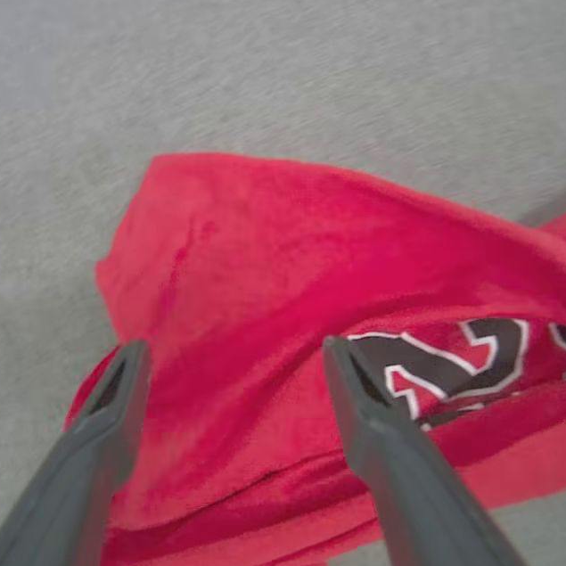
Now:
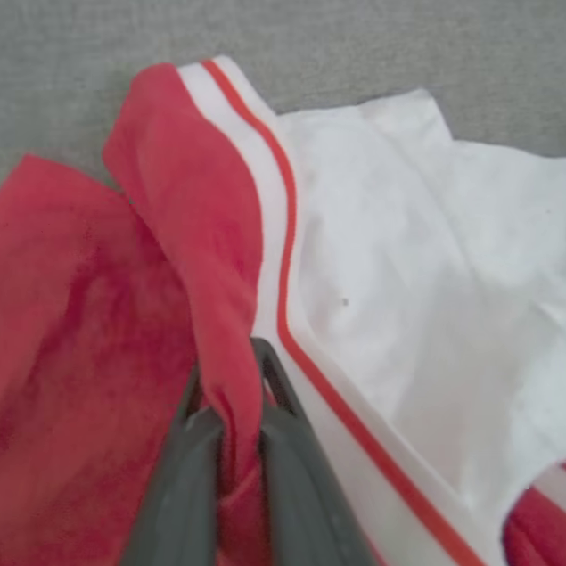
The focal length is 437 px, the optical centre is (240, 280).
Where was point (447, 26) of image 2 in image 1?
[427, 33]
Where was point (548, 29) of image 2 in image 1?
[511, 13]
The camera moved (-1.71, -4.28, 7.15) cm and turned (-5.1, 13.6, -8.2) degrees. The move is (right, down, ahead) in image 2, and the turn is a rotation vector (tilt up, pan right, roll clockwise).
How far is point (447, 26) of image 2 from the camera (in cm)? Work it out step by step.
Same point in image 1: (427, 33)
Lens distortion: too large to triangulate
Depth by eye ~ 16.8 cm
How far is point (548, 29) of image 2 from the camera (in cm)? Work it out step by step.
Same point in image 1: (511, 13)
Lens distortion: too large to triangulate
Depth by eye ~ 17.4 cm
